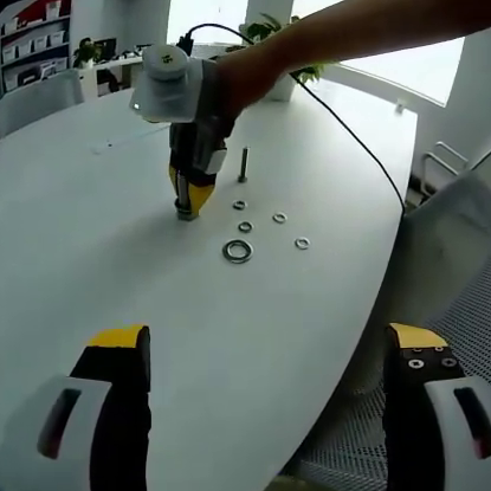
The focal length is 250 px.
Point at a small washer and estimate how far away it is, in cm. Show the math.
Pixel: (237, 259)
Edges: (223, 251), (252, 251)
Size in the image = 252 - 223 = 29 px
Real size ≈ 3.5 cm
Depth = focal length × real size / size in the image = 250 × 3.5 / 29 = 30.2 cm
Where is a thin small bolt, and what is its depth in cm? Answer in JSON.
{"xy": [244, 155], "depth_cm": 38.6}
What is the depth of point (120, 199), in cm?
33.8
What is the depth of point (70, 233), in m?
0.27
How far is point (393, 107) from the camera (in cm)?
146.6
